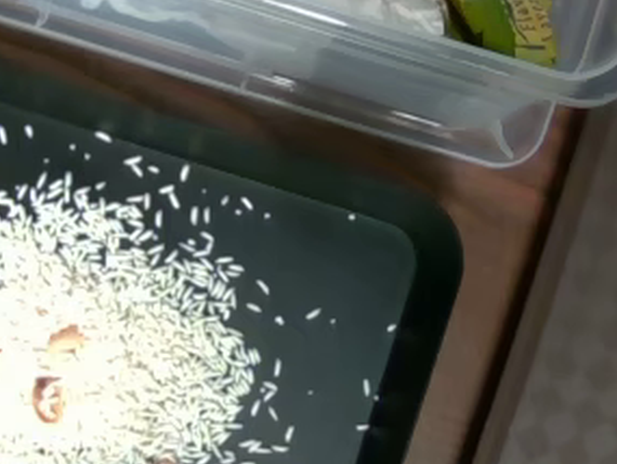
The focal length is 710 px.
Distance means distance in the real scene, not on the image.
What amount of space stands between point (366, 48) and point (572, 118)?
0.121 m

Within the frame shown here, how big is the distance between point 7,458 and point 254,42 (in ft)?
0.622

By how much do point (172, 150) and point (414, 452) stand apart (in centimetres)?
15.7

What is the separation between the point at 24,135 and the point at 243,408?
5.50 inches

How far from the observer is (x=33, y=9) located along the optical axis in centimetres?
28.5

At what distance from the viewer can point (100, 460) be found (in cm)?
27.9

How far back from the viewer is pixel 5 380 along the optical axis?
28.1 cm

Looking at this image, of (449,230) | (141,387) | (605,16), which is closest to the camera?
(605,16)

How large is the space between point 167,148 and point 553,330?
0.173 meters

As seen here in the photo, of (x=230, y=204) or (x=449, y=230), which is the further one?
(x=230, y=204)

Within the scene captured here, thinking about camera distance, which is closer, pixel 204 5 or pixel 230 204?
pixel 204 5

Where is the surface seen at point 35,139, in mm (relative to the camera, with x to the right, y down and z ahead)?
(-109, -36, 287)

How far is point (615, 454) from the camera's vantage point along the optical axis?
0.281 metres

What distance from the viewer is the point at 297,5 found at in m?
0.205

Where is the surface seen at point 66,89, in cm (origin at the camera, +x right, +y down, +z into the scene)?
(-9.4, -5.5, 28.0)

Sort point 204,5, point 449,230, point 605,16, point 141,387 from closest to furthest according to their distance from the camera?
point 605,16 < point 204,5 < point 449,230 < point 141,387

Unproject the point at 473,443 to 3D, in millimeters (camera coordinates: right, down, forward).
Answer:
(68, 87, 283)

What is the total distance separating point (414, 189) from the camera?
27.0 cm

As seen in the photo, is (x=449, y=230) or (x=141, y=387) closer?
(x=449, y=230)

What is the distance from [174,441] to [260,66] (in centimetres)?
15.3

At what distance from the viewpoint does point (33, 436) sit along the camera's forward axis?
0.280m

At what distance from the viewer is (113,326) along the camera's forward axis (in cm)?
28.2

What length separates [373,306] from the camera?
11.19 inches
